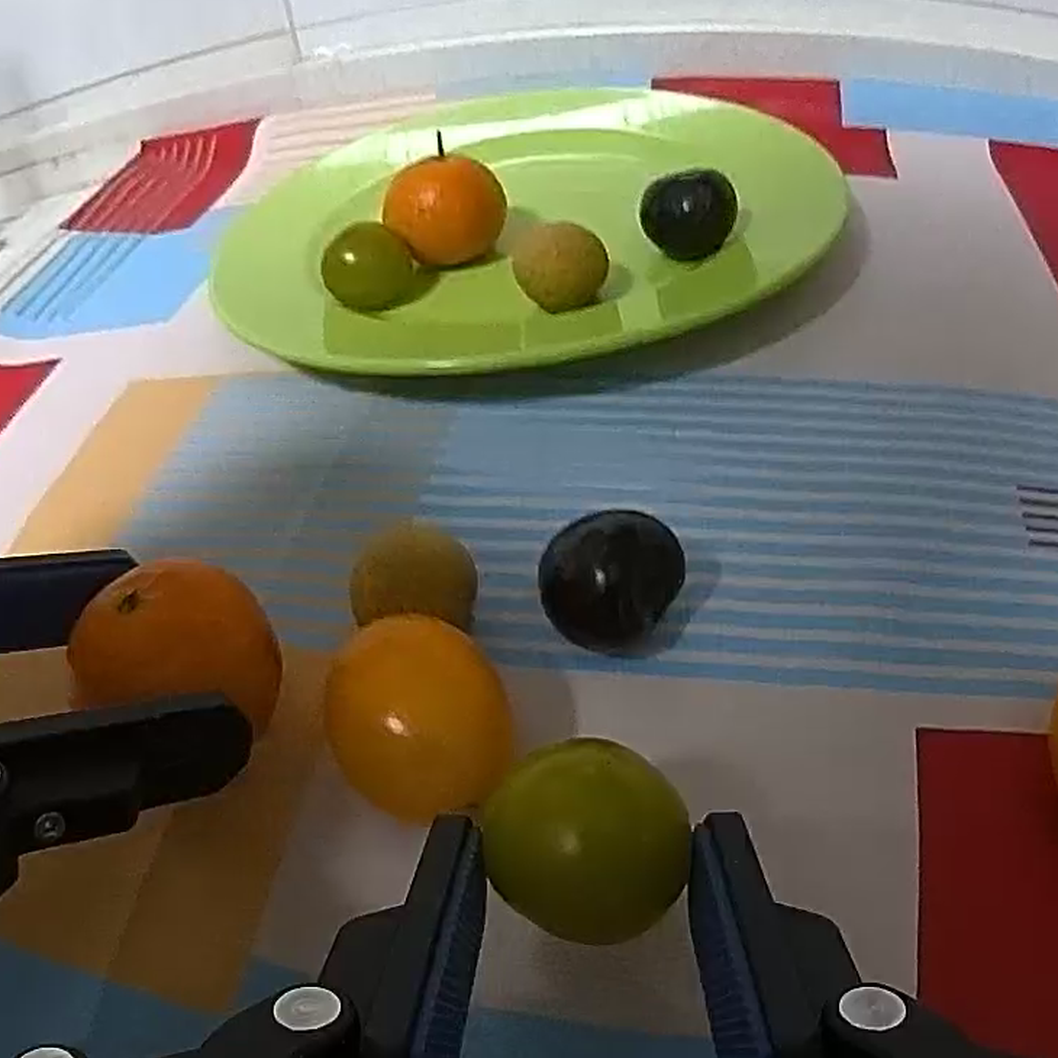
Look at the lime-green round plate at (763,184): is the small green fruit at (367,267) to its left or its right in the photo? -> Left.
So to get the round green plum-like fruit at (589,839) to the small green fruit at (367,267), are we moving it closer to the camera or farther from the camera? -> Farther.
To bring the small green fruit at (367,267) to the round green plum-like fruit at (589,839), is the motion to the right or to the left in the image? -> Right.
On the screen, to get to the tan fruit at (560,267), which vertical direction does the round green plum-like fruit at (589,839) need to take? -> Up.
